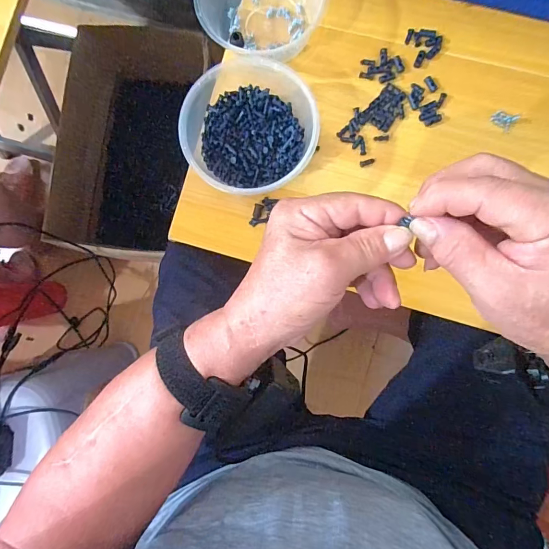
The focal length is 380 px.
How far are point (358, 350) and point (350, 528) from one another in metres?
0.673

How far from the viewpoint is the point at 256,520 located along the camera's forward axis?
0.261m

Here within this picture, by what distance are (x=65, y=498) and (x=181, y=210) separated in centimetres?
30.7

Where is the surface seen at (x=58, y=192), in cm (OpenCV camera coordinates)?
(-49.5, -18.8, 86.6)

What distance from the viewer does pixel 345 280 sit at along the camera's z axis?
21.5cm

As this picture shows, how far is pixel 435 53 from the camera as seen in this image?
427 mm

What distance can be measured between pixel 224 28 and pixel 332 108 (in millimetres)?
162

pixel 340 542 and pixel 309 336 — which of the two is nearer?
pixel 340 542

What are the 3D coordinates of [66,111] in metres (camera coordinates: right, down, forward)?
(-0.457, -0.358, 0.828)

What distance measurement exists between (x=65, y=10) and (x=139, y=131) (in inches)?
12.07

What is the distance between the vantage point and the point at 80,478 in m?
0.233

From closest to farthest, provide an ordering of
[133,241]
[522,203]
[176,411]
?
1. [522,203]
2. [176,411]
3. [133,241]

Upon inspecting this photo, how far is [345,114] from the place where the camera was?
43.3 cm

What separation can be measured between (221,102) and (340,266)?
0.298 m

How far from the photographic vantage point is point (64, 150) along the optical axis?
33.45 inches

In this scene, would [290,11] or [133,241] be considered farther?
[133,241]

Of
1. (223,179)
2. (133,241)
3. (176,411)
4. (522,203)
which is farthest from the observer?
(133,241)

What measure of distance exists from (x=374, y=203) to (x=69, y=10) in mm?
1040

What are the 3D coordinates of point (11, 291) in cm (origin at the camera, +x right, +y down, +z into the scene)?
(-61.0, 3.9, 87.4)

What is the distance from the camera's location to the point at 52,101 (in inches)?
31.64

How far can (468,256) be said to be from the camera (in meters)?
0.200

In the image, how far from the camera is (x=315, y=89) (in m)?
0.435

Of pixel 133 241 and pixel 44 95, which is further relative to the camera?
pixel 133 241
